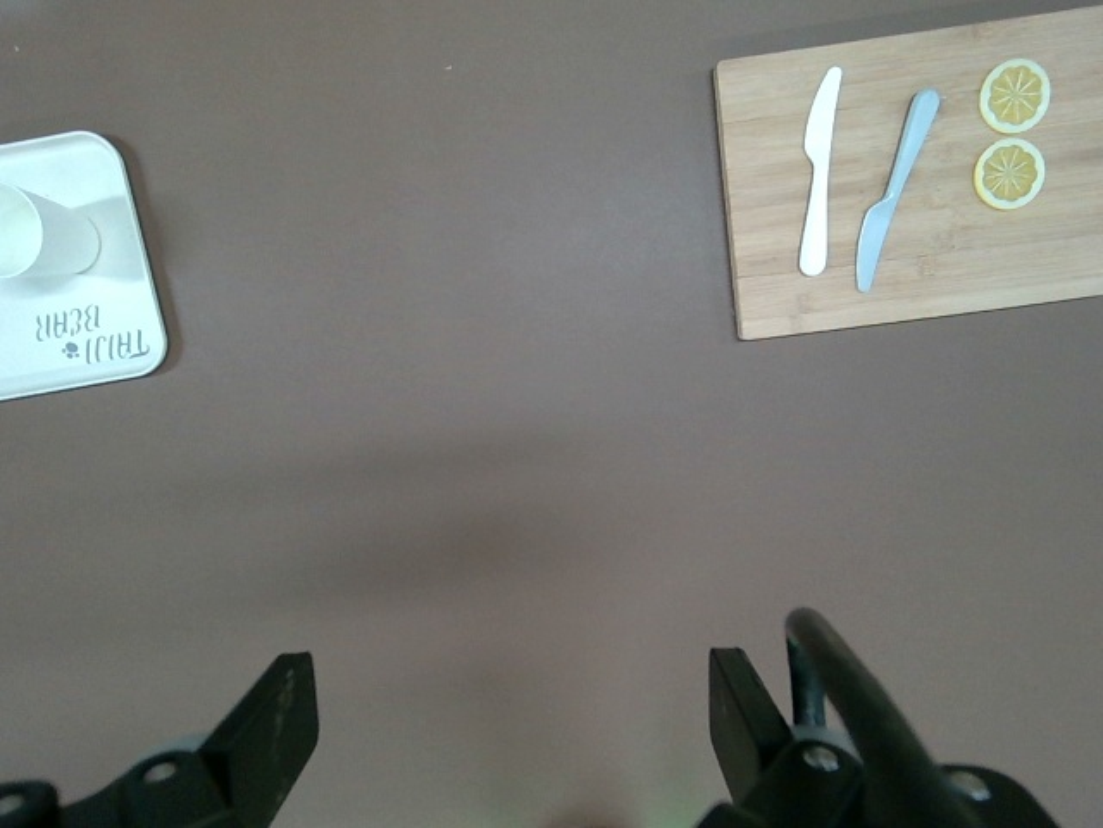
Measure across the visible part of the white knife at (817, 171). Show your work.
True size: about 17.1 cm
Edge pixels: (809, 275), (826, 72)
Size in the image = sqrt((826 - 809)^2 + (275 - 72)^2) = 204 px
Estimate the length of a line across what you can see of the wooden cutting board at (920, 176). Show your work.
True size: about 23.9 cm
Edge pixels: (903, 34), (938, 315)
Size in the image = sqrt((938 - 903)^2 + (315 - 34)^2) = 283 px
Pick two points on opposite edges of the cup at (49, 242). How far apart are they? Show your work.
True size: about 6.3 cm
Edge pixels: (49, 200), (49, 275)
Size in the image = 275 - 200 = 75 px
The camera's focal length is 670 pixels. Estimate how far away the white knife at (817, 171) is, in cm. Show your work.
Depth = focal length * true size / size in the image = 670 * 17.1 / 204 = 56.2 cm
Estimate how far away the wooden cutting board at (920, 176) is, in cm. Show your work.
Depth = focal length * true size / size in the image = 670 * 23.9 / 283 = 56.6 cm
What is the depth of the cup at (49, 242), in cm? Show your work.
Depth = focal length * true size / size in the image = 670 * 6.3 / 75 = 56.3 cm
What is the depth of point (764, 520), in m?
0.631
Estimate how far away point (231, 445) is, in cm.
63.4
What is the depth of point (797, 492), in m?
0.626
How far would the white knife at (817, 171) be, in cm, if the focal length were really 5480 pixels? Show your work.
Depth = focal length * true size / size in the image = 5480 * 17.1 / 204 = 459.4 cm
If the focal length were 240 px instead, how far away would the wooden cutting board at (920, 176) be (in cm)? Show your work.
Depth = focal length * true size / size in the image = 240 * 23.9 / 283 = 20.3 cm
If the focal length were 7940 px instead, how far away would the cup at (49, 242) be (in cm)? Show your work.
Depth = focal length * true size / size in the image = 7940 * 6.3 / 75 = 667.0 cm
